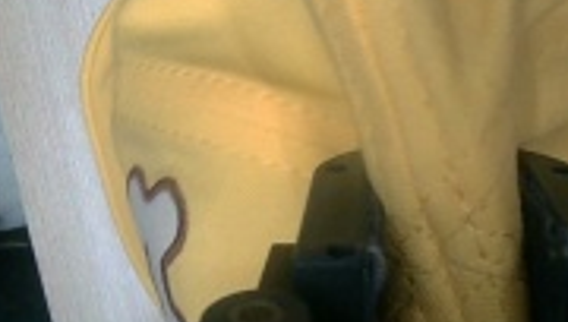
depth to the spot at column 525, row 250 (mm): 88
depth of the spot at column 424, row 320 (mm): 89
Euclidean distance the spot at column 285, row 149 to the spot at column 418, row 29 (mm): 35
the spot at column 418, row 29 z distance from camera (mm): 84
the spot at column 424, row 320 to the spot at column 525, row 250 dist (mm): 16
the spot at column 285, row 149 camera distance (mm): 112
depth to the spot at column 547, row 222 (mm): 81
the spot at column 462, row 307 camera depth (mm): 86
